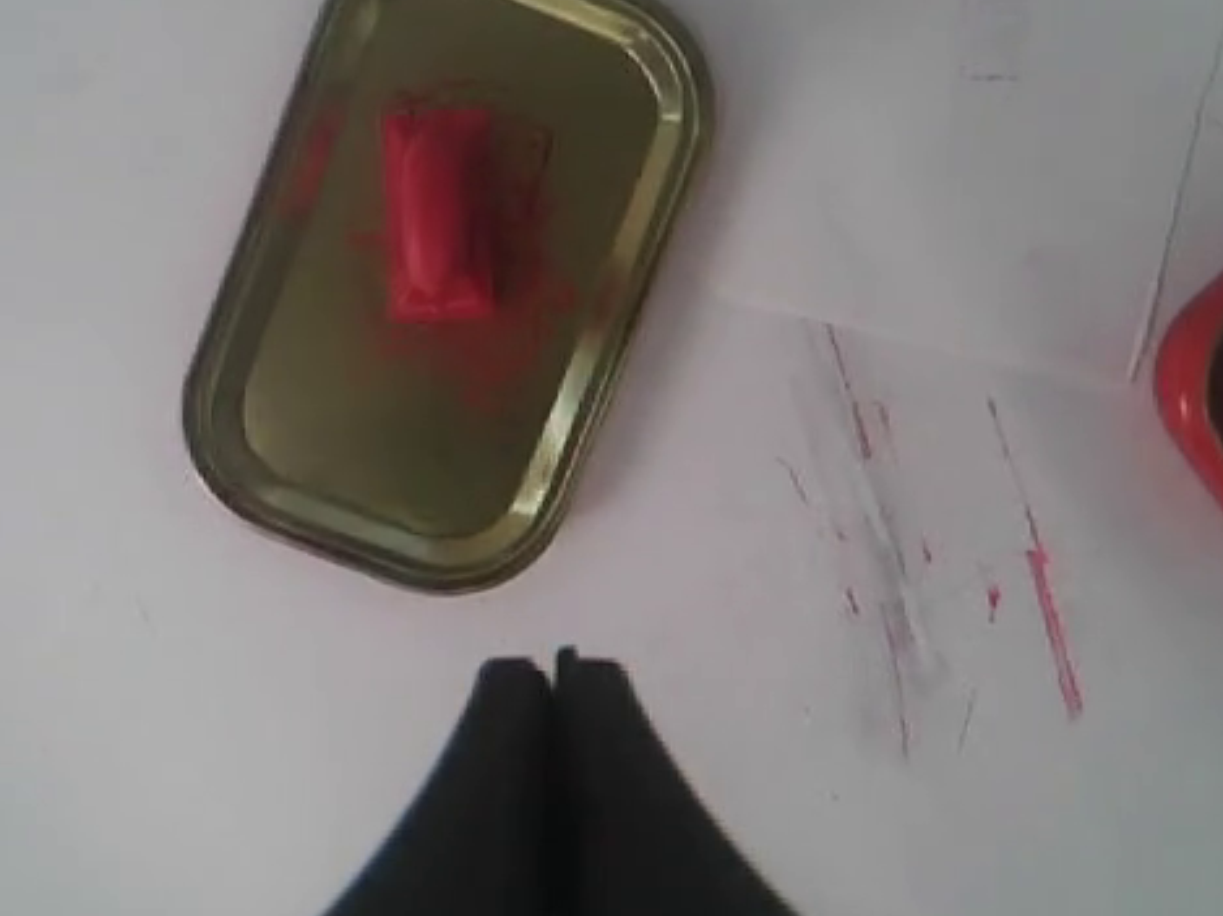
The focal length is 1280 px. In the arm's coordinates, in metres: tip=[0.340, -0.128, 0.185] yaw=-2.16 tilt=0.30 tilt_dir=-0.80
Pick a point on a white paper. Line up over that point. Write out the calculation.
White paper: pixel (992, 32)
Going straight down, the gripper lands at: (491, 508)
Offset right in the picture ≈ 0.109 m
Offset up in the picture ≈ 0.104 m
Picture right, in the arm's axes = (cos(yaw), sin(yaw)) = (cos(-2.16), sin(-2.16)) = (-0.556, -0.831)
Picture up, in the arm's axes = (-sin(yaw), cos(yaw)) = (0.831, -0.556)
Move = offset right × picture right + offset up × picture up = 0.109 × (-0.556, -0.831) + 0.104 × (0.831, -0.556) = (0.026, -0.148) m
New position = tip + move = (0.340, -0.128) + (0.026, -0.148) = (0.366, -0.276) m
Length of the move = √(0.026² + (-0.148)²) = 0.150 m
Lined up to begin with (within 0.02 m)? 0.150 ≥ 0.02, so no
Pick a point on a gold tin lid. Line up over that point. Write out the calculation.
Gold tin lid: pixel (408, 450)
Going straight down, the gripper lands at: (491, 508)
Offset right in the picture ≈ -0.018 m
Offset up in the picture ≈ 0.013 m
Picture right, in the arm's axes = (cos(yaw), sin(yaw)) = (cos(-2.16), sin(-2.16)) = (-0.556, -0.831)
Picture up, in the arm's axes = (-sin(yaw), cos(yaw)) = (0.831, -0.556)
Move = offset right × picture right + offset up × picture up = -0.018 × (-0.556, -0.831) + 0.013 × (0.831, -0.556) = (0.021, 0.008) m
New position = tip + move = (0.340, -0.128) + (0.021, 0.008) = (0.361, -0.120) m
Length of the move = √(0.021² + 0.008²) = 0.022 m
Lined up to begin with (within 0.02 m)? 0.022 ≥ 0.02, so no
